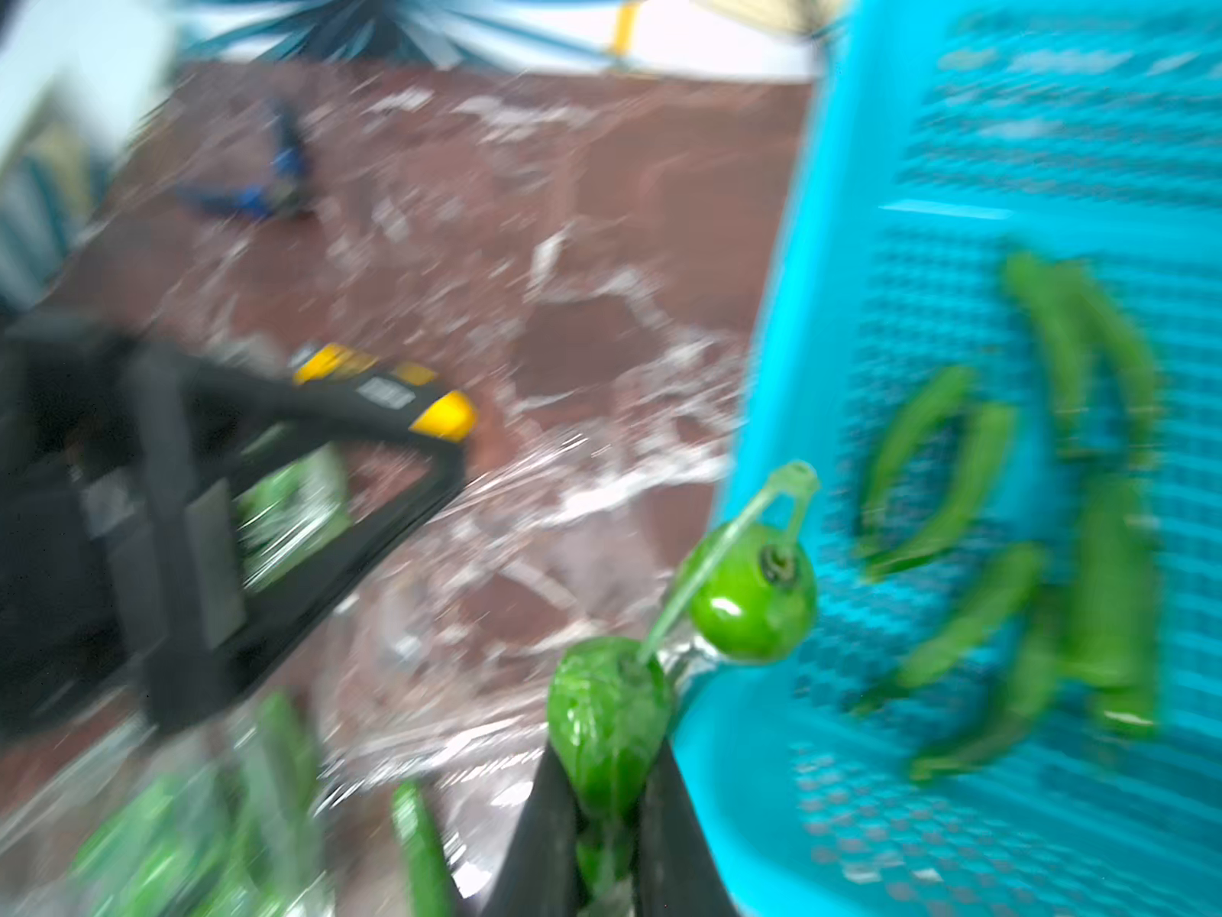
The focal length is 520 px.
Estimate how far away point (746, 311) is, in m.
0.31
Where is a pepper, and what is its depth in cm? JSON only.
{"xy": [994, 418], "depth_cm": 24.4}
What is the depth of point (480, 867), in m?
0.25
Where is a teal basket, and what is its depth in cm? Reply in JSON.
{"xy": [1122, 135], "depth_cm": 25.1}
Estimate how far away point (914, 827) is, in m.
0.18
